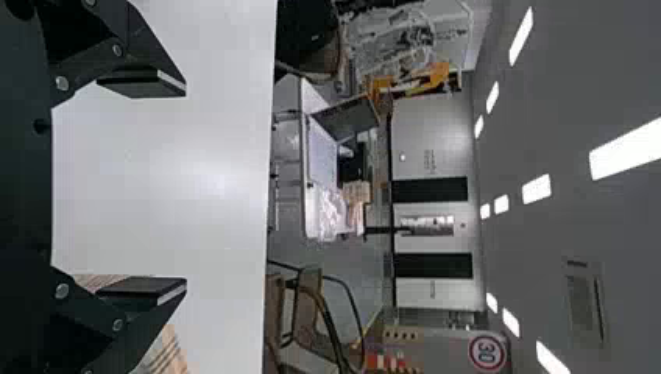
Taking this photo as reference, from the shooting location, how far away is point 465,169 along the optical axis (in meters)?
9.668

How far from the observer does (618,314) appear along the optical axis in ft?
9.798

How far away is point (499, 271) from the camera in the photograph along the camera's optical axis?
24.881ft

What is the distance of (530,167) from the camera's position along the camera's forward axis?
5203mm

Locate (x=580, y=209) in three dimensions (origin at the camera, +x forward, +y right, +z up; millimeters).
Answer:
(3630, 2648, -262)

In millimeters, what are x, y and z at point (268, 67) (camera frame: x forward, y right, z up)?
(709, -140, 247)

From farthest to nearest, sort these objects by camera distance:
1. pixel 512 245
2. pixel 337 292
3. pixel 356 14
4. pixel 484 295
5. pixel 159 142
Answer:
1. pixel 484 295
2. pixel 512 245
3. pixel 337 292
4. pixel 356 14
5. pixel 159 142

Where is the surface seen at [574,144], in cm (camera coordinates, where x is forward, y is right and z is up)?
(372.2, 264.5, 45.8)

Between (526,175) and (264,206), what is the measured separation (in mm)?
5778

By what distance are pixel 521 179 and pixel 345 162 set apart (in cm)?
507.5

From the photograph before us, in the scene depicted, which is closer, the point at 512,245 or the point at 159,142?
the point at 159,142

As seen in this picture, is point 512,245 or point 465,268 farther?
point 465,268

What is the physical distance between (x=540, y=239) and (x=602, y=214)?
5.932 ft

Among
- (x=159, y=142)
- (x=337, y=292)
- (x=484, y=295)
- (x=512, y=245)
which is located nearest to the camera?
(x=159, y=142)

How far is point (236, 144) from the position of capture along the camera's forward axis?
1.872 feet

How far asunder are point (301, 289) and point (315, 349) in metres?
0.389

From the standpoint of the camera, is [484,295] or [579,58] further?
[484,295]

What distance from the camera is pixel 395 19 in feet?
16.447

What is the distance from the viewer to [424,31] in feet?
13.169

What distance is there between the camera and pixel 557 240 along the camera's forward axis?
14.076 feet

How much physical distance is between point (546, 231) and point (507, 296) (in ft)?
9.402

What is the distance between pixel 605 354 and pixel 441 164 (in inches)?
273.70

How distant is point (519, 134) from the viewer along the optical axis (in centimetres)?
574.1
